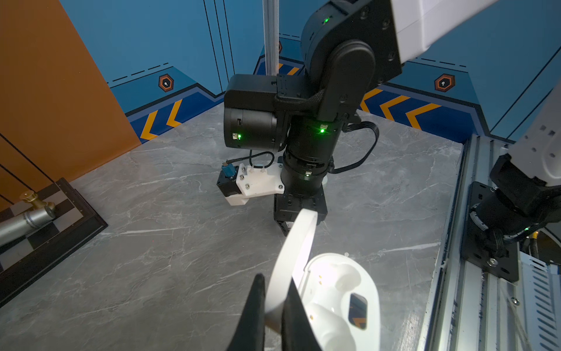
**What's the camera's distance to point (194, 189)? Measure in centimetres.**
44.2 cm

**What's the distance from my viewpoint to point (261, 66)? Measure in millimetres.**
840 mm

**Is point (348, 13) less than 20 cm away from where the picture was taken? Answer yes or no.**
yes

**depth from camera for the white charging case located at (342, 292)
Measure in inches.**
4.1 in

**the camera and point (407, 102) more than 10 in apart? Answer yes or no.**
yes

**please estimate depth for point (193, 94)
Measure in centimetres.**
65.5 cm

